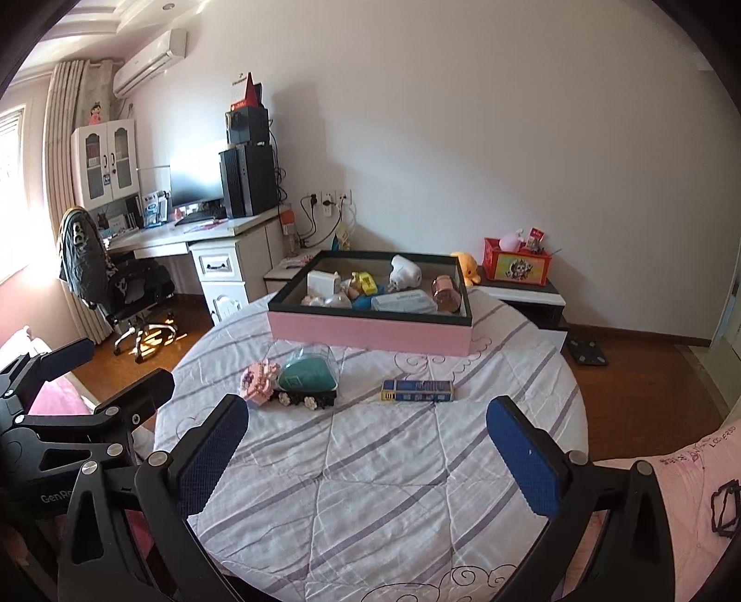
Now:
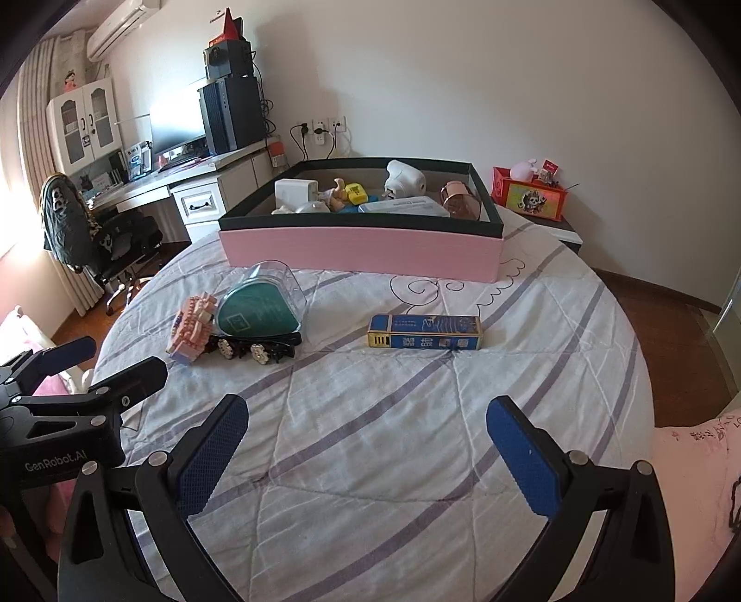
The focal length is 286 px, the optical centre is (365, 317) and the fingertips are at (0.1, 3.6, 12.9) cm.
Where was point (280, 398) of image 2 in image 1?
[326, 430]
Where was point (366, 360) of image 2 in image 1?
[380, 408]
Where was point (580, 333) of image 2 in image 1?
[526, 388]
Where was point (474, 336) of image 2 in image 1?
[448, 393]
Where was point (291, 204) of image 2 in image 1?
[320, 294]
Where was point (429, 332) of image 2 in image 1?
[420, 391]
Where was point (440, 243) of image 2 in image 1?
[428, 331]
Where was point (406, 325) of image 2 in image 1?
[405, 387]
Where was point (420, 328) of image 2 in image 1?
[414, 388]
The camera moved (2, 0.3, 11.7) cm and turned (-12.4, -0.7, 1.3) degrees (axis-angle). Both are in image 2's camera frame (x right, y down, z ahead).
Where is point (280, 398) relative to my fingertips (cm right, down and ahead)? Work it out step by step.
In image 1: (326, 430)
Lens distortion: small
Corrected for the turn = (326, 430) rotated by (12.4, 0.7, -1.3) degrees = (333, 364)
Disparity in x = 333 − 280 = 53 px
Pixels from centre = 333 − 365 = -32 px
Depth = (focal length × move right − pixels from centre × move ahead) / disparity = (286 × 2 − (-32) × 11.7) / 53 = (572 − (-374.4)) / 53 = 946.4 / 53 = 17.9 cm
Right of the camera ≈ -5.6 cm
Down from the camera ≈ 5.3 cm
Offset = (right, down, depth) − fingertips = (-5.6, 5.3, 17.9) − (0.1, 3.6, 12.9) = (-5.7, 1.7, 5.0) cm
Would the fingertips close on that exact spot? no
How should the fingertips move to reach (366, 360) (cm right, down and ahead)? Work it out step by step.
In image 1: (380, 408)
Lens distortion: small
Corrected for the turn = (380, 408) rotated by (12.4, 0.7, -1.3) degrees = (384, 343)
Disparity in x = 384 − 366 = 18 px
Pixels from centre = 384 − 365 = 19 px
Depth = (focal length × move right − pixels from centre × move ahead) / disparity = (286 × 2 − 19 × 11.7) / 18 = (572 − 222.3) / 18 = 349.7 / 18 = 19.4 cm
Right of the camera = (x − centre x) × depth / focal length = (366 − 365) × 19.4 / 286 = 0.1 cm
Down from the camera = (y − centre y) × depth / focal length = (360 − 317) × 19.4 / 286 = 2.9 cm
Offset = (right, down, depth) − fingertips = (0.1, 2.9, 19.4) − (0.1, 3.6, 12.9) = (0.0, -0.7, 6.5) cm
Would the fingertips close on that exact spot? no
